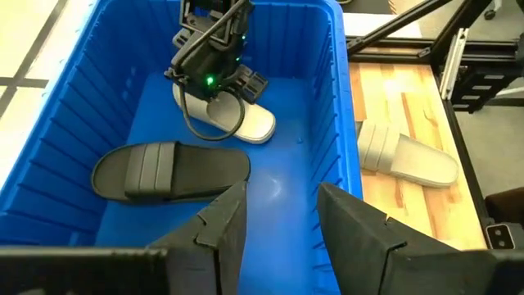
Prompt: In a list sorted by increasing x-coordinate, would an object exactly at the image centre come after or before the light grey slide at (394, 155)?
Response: before

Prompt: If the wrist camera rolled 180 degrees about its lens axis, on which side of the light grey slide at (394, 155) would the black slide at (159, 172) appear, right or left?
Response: right

